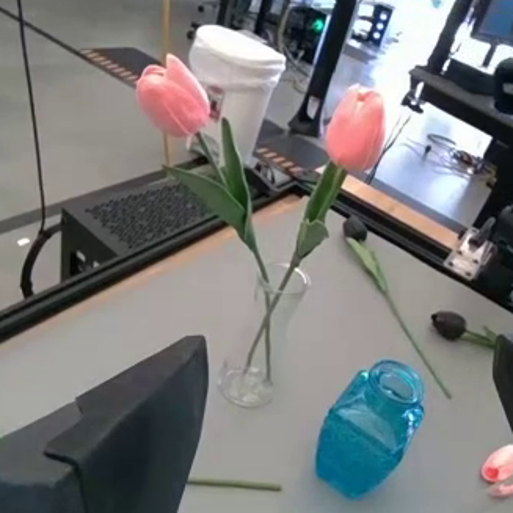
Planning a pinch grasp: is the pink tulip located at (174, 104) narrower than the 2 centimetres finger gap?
no
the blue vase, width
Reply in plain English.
6.4 centimetres wide.
